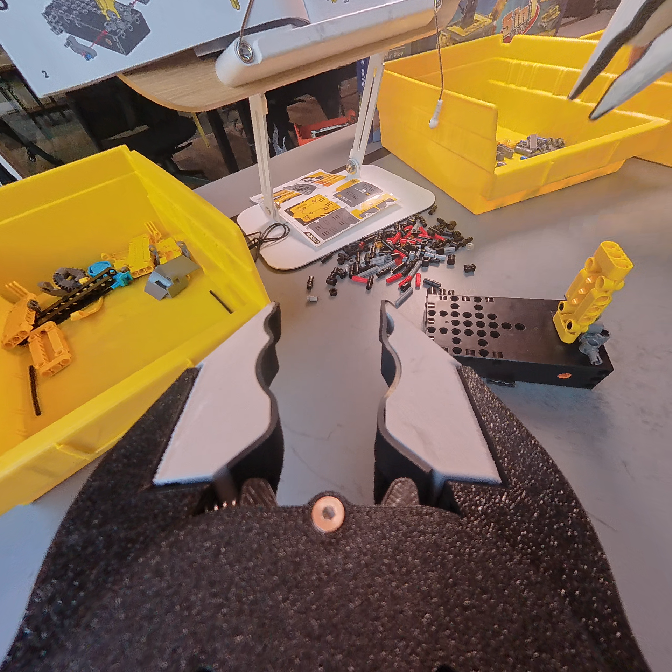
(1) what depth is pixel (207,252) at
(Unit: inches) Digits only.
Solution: 9.9
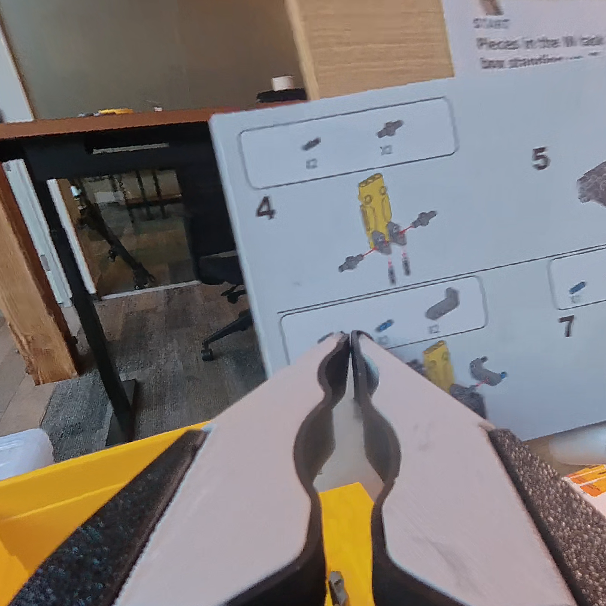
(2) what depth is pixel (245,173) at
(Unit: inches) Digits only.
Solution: 6.6
